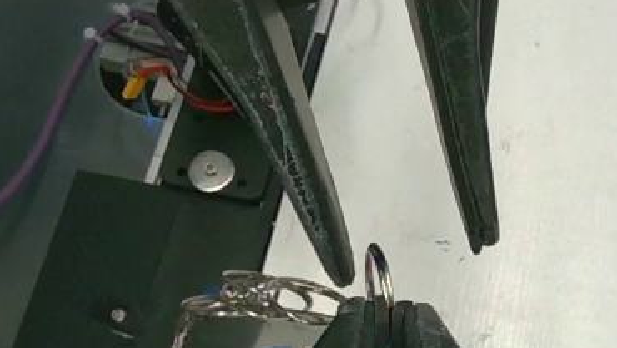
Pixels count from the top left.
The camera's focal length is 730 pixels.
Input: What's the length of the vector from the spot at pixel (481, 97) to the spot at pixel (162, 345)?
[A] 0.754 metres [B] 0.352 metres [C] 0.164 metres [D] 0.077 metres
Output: [B]
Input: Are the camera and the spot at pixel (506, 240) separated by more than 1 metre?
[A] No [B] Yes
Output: [A]
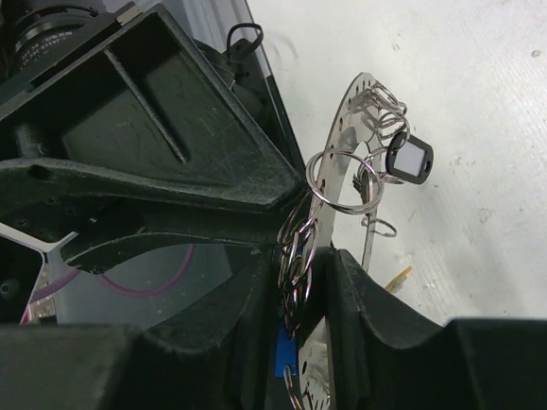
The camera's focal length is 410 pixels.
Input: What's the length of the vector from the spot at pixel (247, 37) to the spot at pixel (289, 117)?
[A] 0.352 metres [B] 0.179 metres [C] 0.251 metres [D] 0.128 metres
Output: [D]
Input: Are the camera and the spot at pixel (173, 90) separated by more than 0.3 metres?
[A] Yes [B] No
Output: [B]
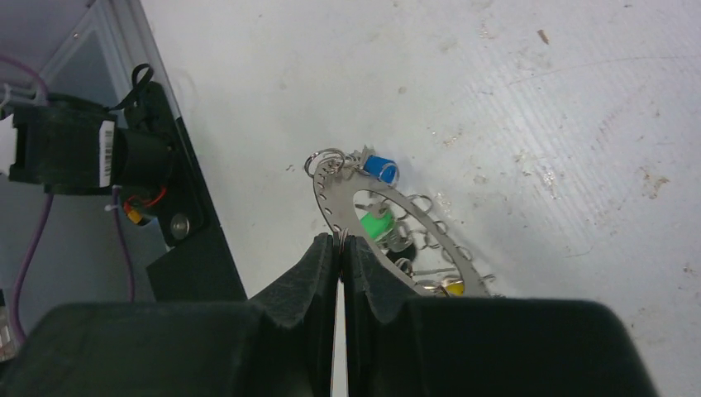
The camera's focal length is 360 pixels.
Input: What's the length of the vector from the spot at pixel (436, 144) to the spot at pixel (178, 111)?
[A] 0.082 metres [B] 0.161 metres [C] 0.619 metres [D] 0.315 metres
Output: [D]
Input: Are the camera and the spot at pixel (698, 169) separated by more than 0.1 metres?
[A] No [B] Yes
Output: [B]
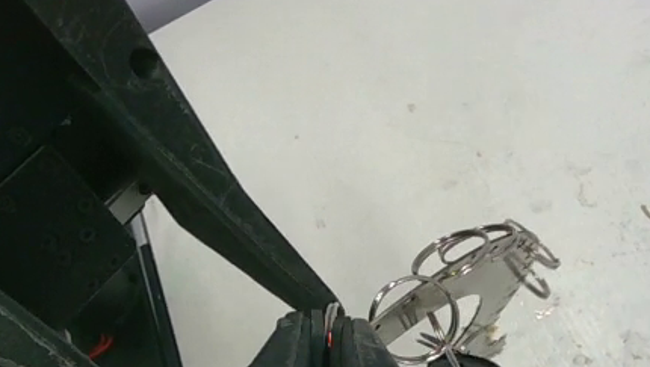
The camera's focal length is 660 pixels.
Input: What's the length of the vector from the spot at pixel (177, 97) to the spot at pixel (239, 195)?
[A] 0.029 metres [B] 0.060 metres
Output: [A]
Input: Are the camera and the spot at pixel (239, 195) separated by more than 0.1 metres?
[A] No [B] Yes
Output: [B]
